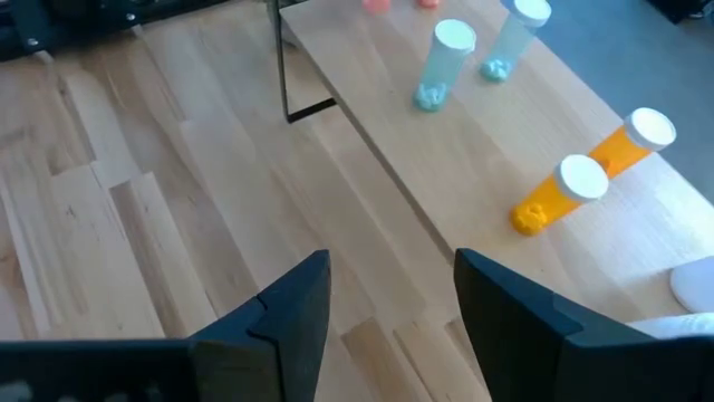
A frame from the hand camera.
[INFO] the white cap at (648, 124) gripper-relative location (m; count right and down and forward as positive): 0.155, -0.025, 0.115
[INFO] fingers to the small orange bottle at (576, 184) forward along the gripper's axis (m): 0.081
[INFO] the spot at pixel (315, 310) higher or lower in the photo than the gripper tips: lower
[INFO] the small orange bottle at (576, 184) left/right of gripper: right
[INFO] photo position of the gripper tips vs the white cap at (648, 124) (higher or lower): lower
